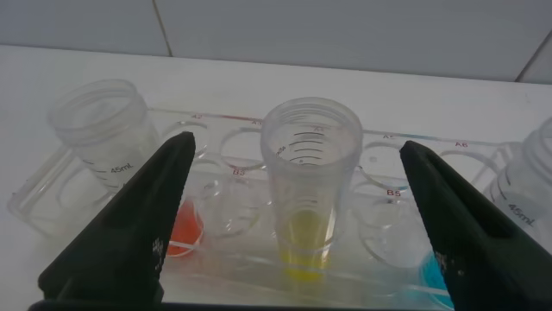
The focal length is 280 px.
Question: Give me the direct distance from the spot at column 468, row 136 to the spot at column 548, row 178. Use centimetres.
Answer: 19.6 cm.

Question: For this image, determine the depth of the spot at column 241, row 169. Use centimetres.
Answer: 23.0 cm.

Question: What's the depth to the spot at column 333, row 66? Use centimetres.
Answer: 32.5 cm.

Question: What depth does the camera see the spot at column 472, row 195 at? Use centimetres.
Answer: 8.6 cm.

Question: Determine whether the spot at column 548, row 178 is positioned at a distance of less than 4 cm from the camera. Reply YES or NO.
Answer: NO.

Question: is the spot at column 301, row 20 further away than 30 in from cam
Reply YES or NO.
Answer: NO.

